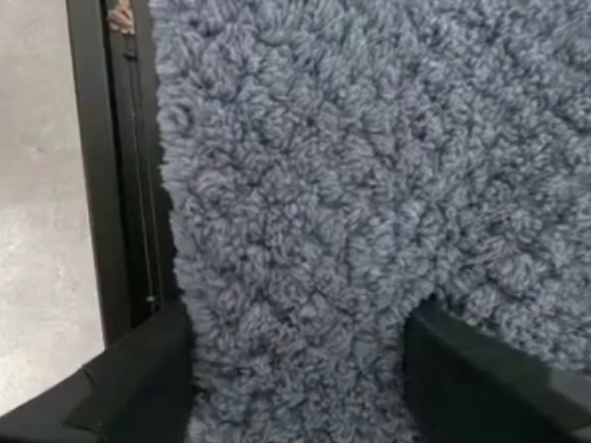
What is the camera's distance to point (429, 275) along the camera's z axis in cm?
9.7

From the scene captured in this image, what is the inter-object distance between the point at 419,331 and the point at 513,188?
33 mm

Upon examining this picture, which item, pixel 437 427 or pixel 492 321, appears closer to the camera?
pixel 437 427

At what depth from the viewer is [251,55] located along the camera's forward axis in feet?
0.29

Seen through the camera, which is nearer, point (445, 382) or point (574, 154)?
point (445, 382)

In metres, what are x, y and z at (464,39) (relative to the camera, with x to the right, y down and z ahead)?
(0.030, -0.032, 0.095)

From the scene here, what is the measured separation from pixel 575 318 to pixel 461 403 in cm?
5.2

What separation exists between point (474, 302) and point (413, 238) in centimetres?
1.8

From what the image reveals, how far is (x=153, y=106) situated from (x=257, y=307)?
4.0 centimetres

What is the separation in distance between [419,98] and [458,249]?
28mm

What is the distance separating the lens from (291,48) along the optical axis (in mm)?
89

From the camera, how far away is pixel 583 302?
0.339 ft

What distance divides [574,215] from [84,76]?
9.3 centimetres

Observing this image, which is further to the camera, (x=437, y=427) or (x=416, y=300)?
(x=416, y=300)

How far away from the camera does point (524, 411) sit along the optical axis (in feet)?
0.21

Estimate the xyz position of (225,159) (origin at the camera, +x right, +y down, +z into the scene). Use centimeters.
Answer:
(-1.2, -1.1, 8.9)

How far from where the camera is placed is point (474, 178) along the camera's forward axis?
9.8 centimetres

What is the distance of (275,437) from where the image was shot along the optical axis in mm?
94

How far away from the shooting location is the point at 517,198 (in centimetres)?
10.0

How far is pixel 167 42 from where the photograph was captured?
0.09 meters

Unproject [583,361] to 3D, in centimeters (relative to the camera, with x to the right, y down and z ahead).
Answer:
(5.6, 2.8, 10.5)
